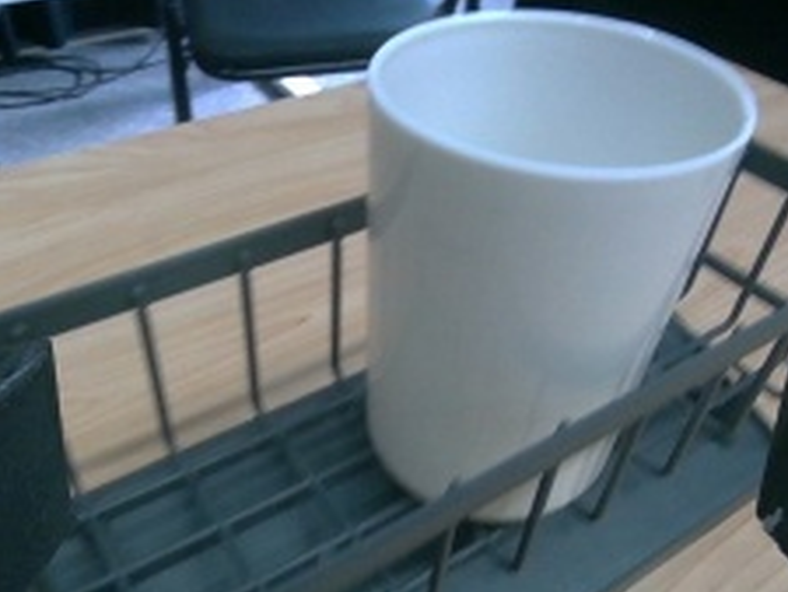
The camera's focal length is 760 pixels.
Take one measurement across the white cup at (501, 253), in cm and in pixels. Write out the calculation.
Physical size ≈ 6.2 cm
Opposite edges: (369, 253), (695, 253)
Size in pixels = 695 − 369 = 326 px
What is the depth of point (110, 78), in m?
1.75
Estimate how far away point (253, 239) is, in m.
0.18
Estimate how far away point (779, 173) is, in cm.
21.8
